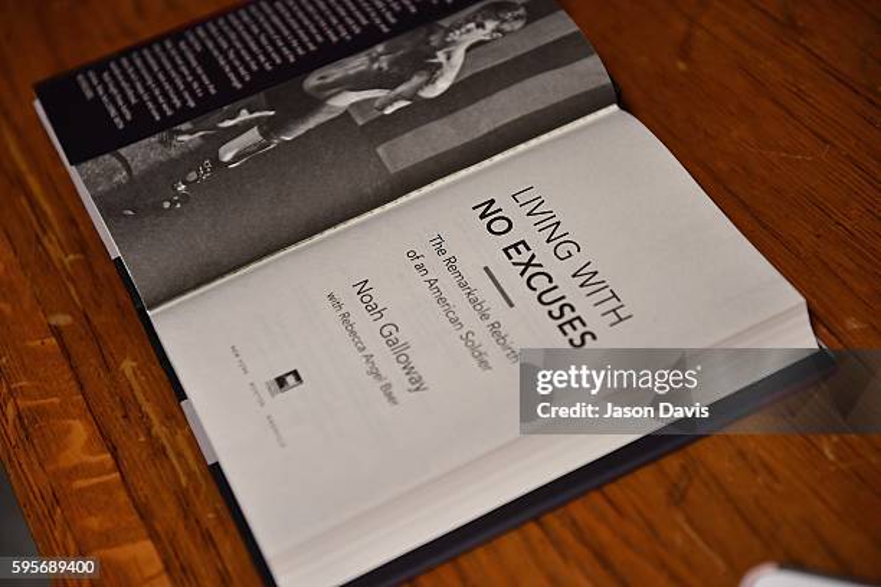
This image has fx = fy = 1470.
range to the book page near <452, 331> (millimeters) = 577
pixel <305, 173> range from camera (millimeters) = 616
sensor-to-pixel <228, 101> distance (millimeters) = 645
